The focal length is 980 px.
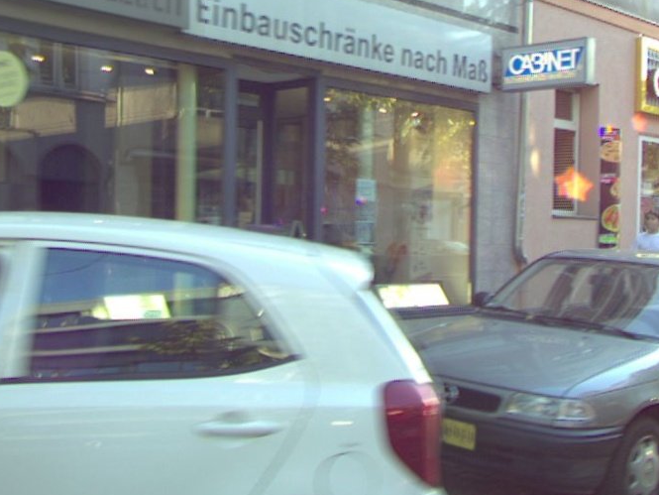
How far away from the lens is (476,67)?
1131cm

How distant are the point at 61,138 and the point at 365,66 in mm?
21349

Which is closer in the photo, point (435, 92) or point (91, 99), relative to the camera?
point (435, 92)

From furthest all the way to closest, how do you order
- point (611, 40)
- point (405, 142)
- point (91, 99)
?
point (91, 99), point (611, 40), point (405, 142)

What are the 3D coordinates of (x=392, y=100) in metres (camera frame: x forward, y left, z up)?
(11.98, -0.72, 1.69)

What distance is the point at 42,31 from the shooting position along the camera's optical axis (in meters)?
7.14

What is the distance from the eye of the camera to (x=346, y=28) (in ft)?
31.5

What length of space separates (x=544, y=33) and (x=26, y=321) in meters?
10.6

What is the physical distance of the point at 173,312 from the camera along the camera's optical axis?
10.1 ft

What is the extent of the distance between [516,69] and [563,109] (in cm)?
279

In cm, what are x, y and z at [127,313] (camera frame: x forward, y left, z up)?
(346, 73, -23)

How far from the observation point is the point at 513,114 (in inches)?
483

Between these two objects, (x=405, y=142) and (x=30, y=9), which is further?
(x=405, y=142)

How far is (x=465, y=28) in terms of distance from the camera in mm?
11133

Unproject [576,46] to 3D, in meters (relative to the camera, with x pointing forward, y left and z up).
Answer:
(11.35, -2.65, 2.14)

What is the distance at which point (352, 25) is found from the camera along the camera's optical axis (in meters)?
9.62

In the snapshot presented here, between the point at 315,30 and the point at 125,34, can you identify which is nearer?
the point at 125,34

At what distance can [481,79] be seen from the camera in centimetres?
1141

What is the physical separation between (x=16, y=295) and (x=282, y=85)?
7.08 meters

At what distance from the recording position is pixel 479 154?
1172cm

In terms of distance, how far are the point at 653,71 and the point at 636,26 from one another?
66 cm

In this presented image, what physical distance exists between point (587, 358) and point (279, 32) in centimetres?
443

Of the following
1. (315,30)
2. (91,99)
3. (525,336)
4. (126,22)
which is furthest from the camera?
(91,99)
